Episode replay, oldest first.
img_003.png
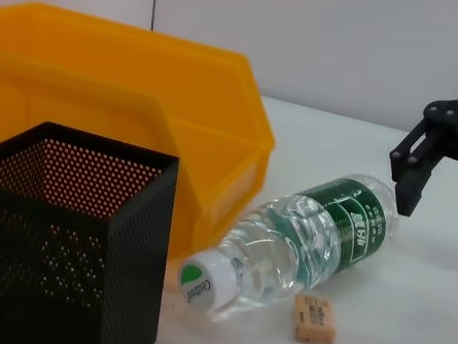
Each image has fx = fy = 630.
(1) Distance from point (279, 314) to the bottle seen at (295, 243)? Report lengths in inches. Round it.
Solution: Approx. 2 in.
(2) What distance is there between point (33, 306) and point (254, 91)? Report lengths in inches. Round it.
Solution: Approx. 10 in.
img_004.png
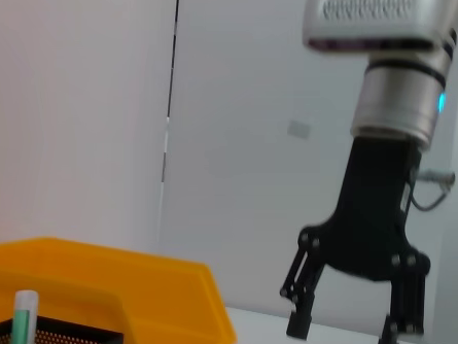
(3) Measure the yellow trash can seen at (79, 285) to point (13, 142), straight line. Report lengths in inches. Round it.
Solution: Approx. 10 in.
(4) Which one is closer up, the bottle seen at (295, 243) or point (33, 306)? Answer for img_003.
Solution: Point (33, 306).
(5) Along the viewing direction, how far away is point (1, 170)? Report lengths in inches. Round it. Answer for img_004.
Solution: Approx. 25 in.
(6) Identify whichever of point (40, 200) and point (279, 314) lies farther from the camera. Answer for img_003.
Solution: Point (279, 314).
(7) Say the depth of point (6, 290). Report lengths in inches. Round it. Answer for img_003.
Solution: Approx. 10 in.
